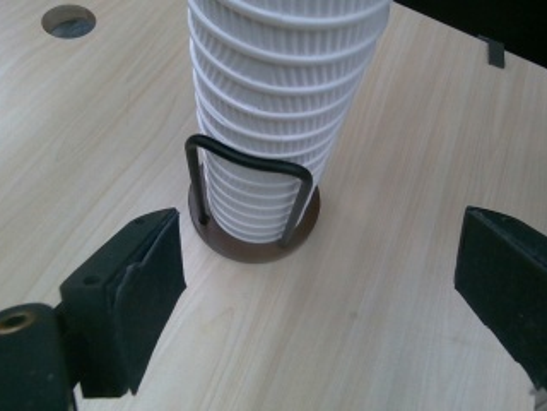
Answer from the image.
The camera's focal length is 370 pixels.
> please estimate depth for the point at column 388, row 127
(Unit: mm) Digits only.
371
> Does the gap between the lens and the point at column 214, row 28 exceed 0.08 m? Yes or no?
yes
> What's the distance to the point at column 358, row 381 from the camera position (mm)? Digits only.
263
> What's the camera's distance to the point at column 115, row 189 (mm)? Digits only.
304
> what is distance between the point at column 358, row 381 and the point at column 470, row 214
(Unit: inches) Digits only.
8.6
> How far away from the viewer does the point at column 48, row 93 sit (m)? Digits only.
0.336
